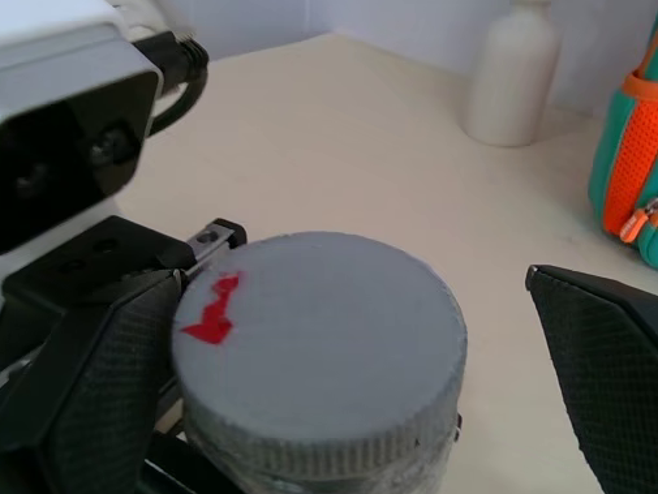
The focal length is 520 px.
Query: How far does the grey ribbed lid at (322, 330) sit from pixel (38, 25)?
Result: 0.073 metres.
Query: What's the depth to the grey ribbed lid at (322, 330)?
Result: 0.080 metres.
Query: Tell me the distance between pixel (364, 432) and pixel (310, 340).
Result: 0.017 metres.
Query: Distance of pixel (153, 407) from camera < 0.03 metres? True or false?
Result: False.
